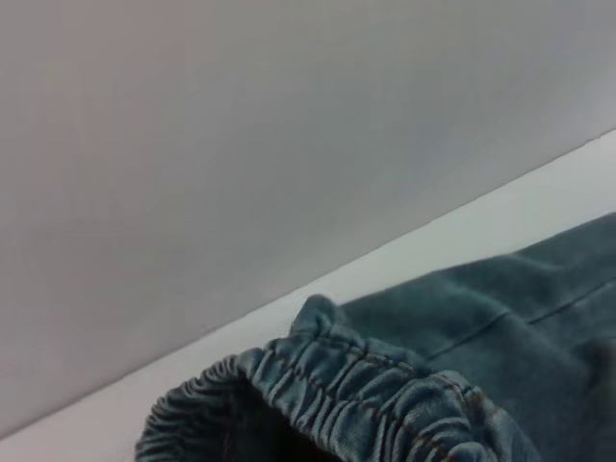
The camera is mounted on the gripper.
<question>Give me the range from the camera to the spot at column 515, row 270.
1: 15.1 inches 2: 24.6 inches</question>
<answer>1</answer>
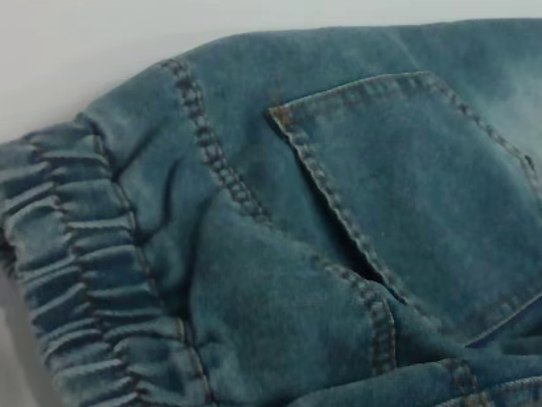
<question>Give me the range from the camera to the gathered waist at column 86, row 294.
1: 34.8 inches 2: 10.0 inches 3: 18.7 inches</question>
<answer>2</answer>
